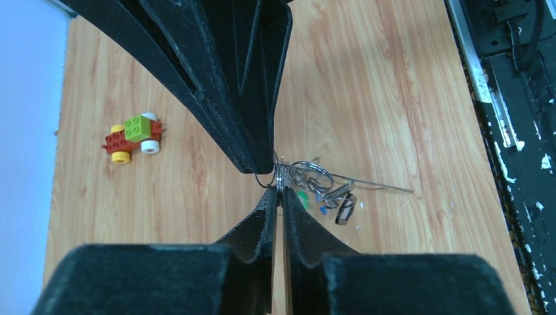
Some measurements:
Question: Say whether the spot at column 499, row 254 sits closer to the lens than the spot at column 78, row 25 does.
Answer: Yes.

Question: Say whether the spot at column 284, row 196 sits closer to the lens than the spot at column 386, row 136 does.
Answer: Yes.

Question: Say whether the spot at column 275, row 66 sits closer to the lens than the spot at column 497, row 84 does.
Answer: Yes.

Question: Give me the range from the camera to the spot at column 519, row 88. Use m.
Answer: 0.301

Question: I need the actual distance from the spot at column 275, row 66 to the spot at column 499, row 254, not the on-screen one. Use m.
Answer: 0.298

